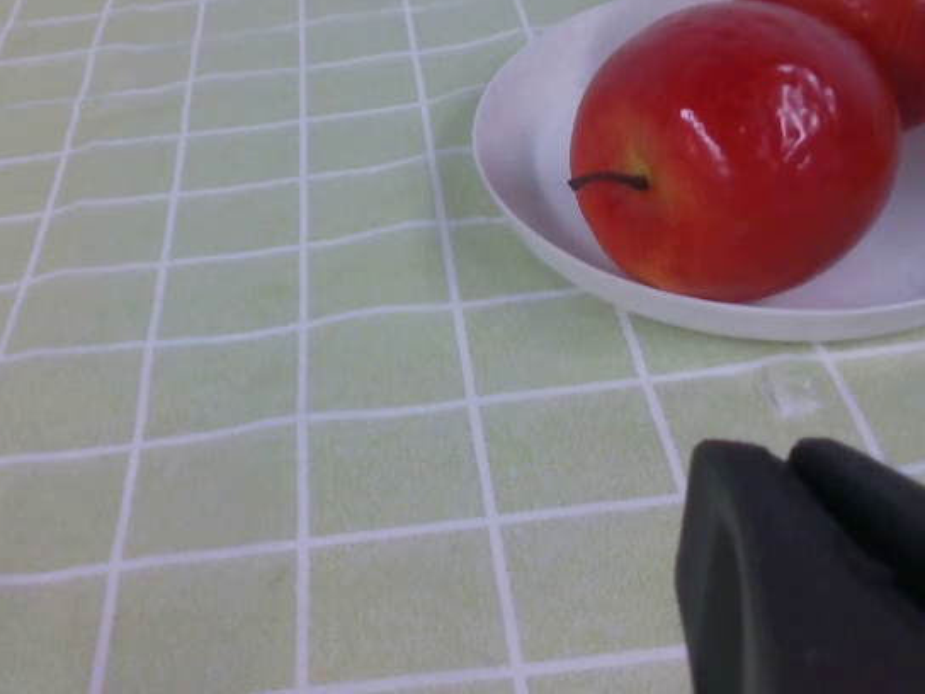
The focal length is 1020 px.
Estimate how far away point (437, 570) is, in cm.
24.9
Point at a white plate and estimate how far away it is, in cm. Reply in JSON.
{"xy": [869, 295], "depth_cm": 29.4}
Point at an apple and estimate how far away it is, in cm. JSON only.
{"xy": [738, 131], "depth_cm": 25.0}
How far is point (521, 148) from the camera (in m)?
0.36
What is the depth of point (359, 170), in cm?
38.1
